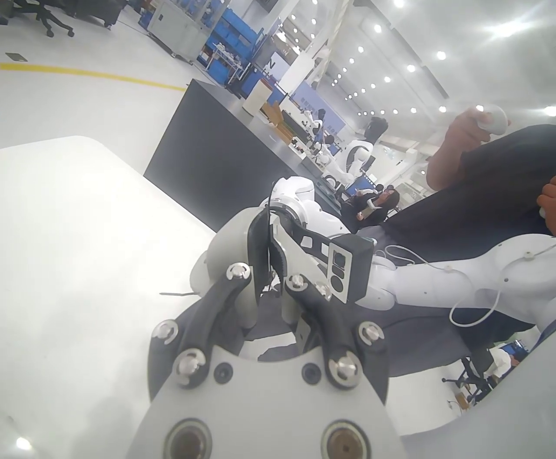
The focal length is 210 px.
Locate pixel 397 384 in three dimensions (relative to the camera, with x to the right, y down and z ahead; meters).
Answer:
(1.388, 1.704, 2.147)

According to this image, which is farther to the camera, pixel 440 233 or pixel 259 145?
pixel 259 145

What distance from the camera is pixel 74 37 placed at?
2105mm

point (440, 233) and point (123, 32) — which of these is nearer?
point (440, 233)

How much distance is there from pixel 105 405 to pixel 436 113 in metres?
8.128

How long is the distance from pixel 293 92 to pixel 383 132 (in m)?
4.741

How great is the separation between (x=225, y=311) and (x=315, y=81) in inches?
304.64

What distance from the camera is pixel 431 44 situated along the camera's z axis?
458.6 centimetres

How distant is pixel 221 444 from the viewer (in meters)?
0.045

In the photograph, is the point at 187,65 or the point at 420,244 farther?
the point at 187,65

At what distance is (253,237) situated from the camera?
112 mm

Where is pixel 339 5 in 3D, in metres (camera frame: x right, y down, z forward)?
(1.823, -5.858, 4.995)

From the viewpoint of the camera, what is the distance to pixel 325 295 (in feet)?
0.278

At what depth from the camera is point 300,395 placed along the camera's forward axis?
5.4 centimetres

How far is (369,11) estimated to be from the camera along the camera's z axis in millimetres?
5024

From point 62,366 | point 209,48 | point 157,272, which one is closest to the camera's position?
point 62,366

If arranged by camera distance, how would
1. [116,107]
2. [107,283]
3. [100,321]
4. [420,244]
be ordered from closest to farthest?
[100,321] < [107,283] < [420,244] < [116,107]

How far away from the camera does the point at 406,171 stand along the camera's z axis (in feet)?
20.330

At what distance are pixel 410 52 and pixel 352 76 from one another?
1.569m

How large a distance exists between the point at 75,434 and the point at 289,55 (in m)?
7.604

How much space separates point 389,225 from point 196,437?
65.1 centimetres

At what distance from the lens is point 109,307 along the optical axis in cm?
33.9

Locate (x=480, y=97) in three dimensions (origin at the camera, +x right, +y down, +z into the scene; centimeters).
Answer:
(490.8, -306.7, 435.2)
